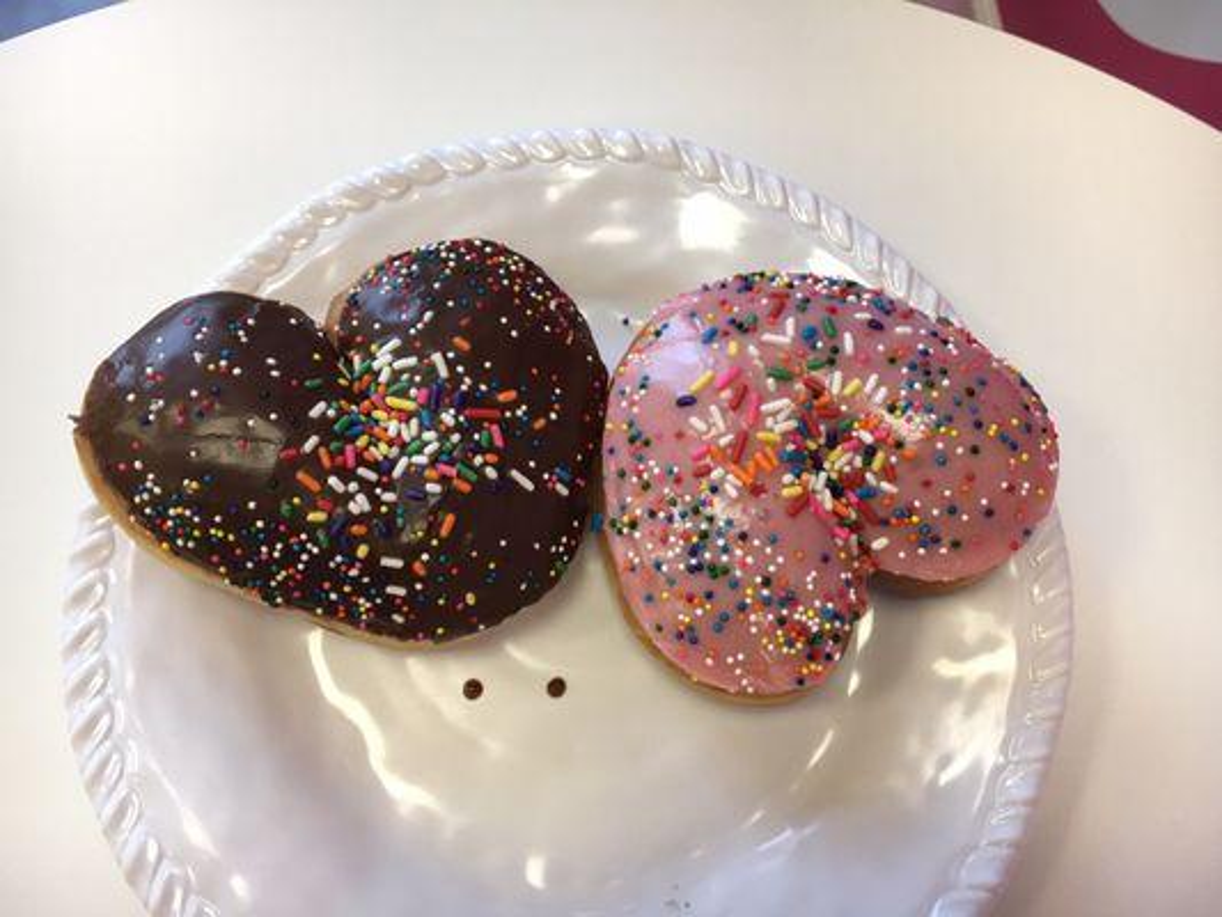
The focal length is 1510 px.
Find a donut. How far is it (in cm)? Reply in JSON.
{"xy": [363, 441], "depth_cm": 32.4}
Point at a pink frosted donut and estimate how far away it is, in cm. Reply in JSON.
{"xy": [805, 471], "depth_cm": 32.5}
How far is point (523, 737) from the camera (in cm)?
34.6
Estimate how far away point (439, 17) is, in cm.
44.3
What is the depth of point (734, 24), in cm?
44.2
